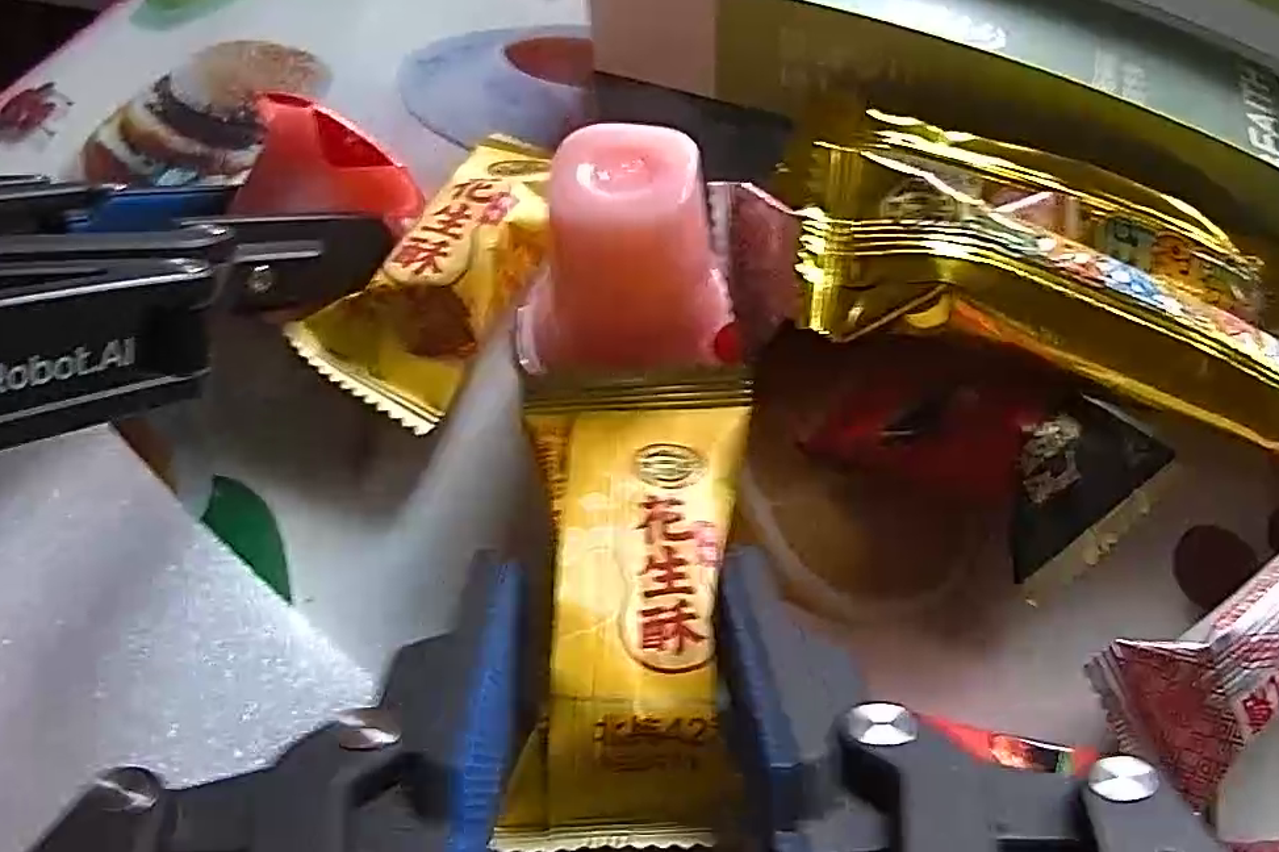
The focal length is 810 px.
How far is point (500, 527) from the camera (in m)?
0.140
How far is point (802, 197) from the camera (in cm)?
16.5
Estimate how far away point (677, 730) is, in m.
0.099
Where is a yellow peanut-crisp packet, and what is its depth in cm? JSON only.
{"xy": [640, 588], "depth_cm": 11.1}
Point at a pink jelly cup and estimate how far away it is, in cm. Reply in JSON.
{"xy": [623, 246], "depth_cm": 12.9}
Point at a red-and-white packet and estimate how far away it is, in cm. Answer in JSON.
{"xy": [1258, 654], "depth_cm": 9.0}
